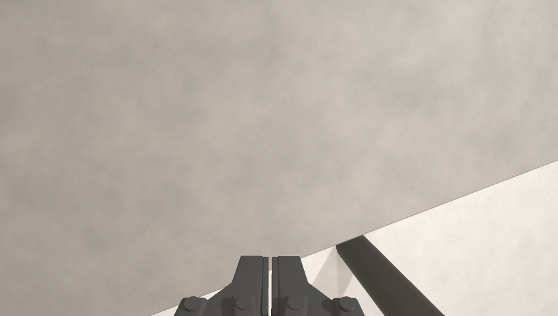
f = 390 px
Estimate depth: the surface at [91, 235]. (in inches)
15.1 in

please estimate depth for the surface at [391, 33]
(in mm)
398 mm

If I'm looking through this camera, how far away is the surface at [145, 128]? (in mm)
375 mm

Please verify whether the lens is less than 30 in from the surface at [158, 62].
yes

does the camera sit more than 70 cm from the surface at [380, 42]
no

